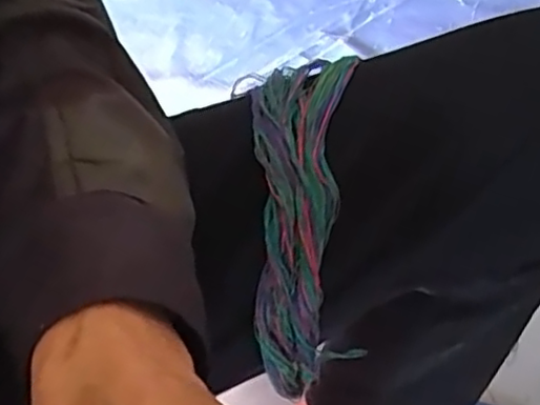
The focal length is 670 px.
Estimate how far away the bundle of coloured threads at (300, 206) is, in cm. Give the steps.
Edge pixels: (295, 68), (302, 397)
Real span ~ 17.2 cm
Apparent span = sqrt((302 - 295)**2 + (397 - 68)**2) = 329 px
Distance from the camera = focal length * real span / apparent span = 670 * 17.2 / 329 = 35.0 cm
